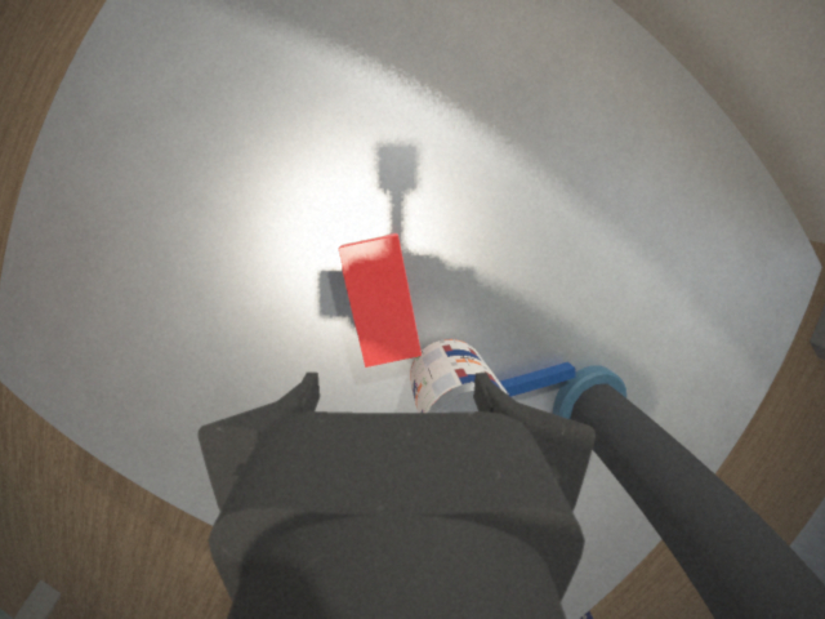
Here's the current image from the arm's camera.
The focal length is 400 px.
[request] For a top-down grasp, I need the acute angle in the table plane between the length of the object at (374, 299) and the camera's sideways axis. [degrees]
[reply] 79°
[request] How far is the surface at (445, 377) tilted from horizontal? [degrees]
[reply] 90°
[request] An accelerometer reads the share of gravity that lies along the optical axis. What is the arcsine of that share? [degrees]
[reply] 75°
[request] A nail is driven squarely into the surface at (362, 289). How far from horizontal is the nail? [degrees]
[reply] 90°
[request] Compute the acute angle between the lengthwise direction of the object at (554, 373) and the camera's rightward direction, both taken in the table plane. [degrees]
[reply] 12°
